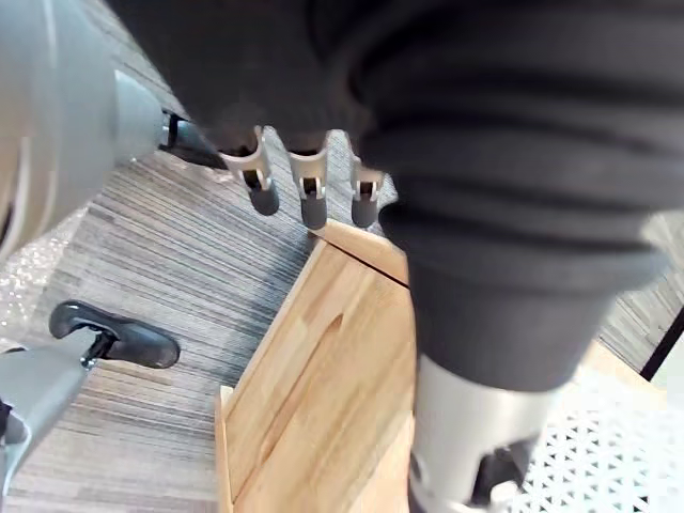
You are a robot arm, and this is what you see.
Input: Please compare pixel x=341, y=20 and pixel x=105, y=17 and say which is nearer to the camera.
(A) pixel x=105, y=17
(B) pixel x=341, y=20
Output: (B)
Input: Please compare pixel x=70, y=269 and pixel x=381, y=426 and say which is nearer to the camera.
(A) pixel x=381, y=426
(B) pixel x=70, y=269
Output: (A)
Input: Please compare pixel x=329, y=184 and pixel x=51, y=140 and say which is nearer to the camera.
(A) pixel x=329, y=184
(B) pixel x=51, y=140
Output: (B)
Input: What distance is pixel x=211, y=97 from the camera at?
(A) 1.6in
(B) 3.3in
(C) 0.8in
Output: (B)
